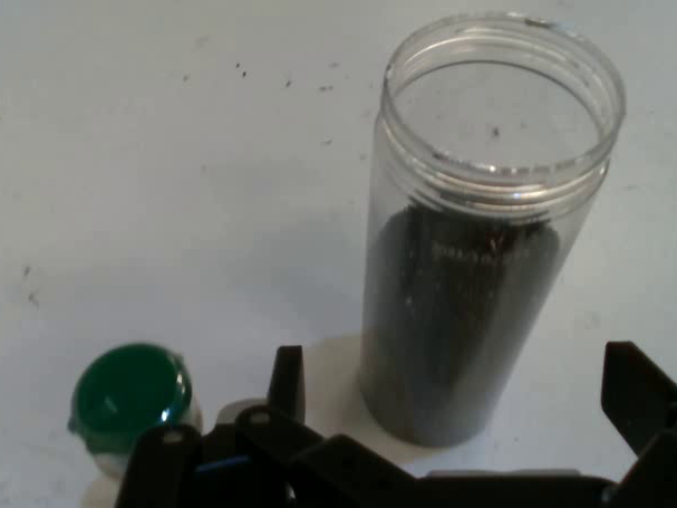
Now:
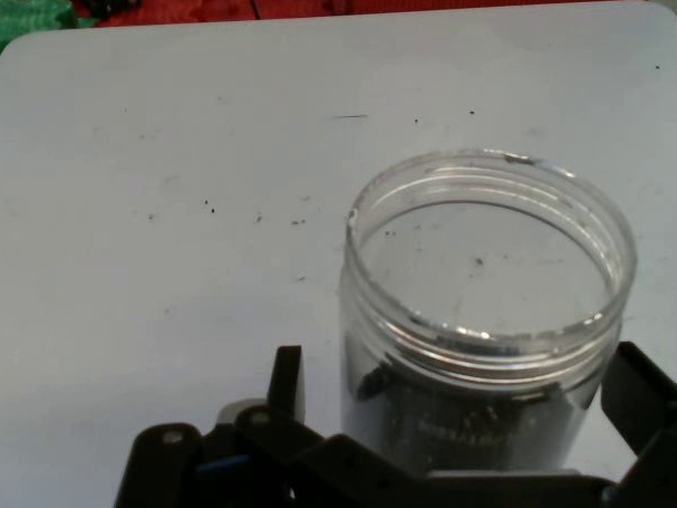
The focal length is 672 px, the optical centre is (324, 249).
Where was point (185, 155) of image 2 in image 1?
[216, 18]
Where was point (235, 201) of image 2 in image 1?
[266, 66]
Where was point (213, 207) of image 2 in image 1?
[245, 69]
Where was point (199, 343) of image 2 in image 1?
[234, 198]
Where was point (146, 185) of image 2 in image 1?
[179, 48]
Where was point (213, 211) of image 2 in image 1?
[245, 74]
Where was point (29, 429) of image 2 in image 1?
[87, 266]
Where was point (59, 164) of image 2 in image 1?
[94, 24]
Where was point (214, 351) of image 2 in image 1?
[249, 206]
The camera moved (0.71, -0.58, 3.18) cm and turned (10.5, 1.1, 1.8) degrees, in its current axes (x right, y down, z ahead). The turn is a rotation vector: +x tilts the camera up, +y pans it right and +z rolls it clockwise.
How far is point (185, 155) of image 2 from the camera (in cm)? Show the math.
Match in image 1: (216, 18)
Lens distortion: small
Without the rotation = (216, 18) rotated by (-10.5, -1.1, -1.8) degrees = (203, 152)
Disparity in x = 203 - 185 = 18 px
Pixels from centre = 203 - 324 = -121 px
Depth = (focal length × move right - pixels from centre × move ahead) / disparity = (672 × 0.71 - (-121) × 3.18) / 18 = (477.12 - (-384.78)) / 18 = 861.9 / 18 = 47.9 cm
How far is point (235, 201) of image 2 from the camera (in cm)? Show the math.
Match in image 1: (266, 66)
Lens distortion: small
Without the rotation = (266, 66) rotated by (-10.5, -1.1, -1.8) degrees = (251, 195)
Disparity in x = 251 - 235 = 16 px
Pixels from centre = 251 - 324 = -73 px
Depth = (focal length × move right - pixels from centre × move ahead) / disparity = (672 × 0.71 - (-73) × 3.18) / 16 = (477.12 - (-232.14)) / 16 = 709.26 / 16 = 44.3 cm
